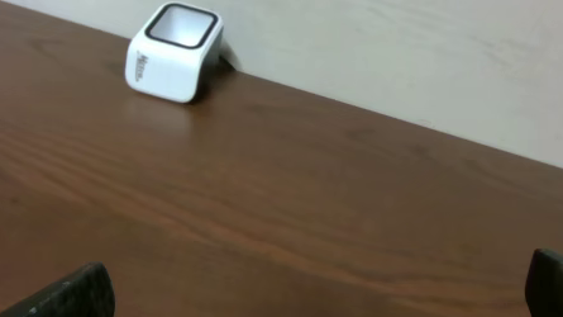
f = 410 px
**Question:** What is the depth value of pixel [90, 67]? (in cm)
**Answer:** Pixel [90, 67] sits about 53.9 cm away.

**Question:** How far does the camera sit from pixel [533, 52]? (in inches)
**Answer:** The depth is 20.3 in.

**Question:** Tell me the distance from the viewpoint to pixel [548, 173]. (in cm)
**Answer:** 56.0 cm, roughly.

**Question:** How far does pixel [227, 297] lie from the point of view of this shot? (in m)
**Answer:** About 0.293 m from the camera.

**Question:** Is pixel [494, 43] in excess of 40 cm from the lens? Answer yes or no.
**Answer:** Yes.

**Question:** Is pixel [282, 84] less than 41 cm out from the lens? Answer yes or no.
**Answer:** No.

